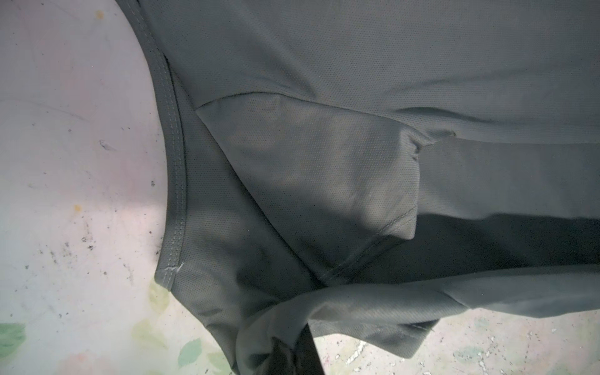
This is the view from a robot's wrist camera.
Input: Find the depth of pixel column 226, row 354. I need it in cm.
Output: Depth: 17.2 cm.
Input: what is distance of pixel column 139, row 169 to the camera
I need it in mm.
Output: I'd say 147 mm.
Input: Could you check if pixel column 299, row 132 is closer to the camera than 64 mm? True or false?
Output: false
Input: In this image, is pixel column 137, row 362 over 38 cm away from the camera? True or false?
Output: false
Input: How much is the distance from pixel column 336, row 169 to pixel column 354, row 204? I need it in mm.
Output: roughly 29 mm
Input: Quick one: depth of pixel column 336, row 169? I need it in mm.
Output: Estimated at 160 mm.
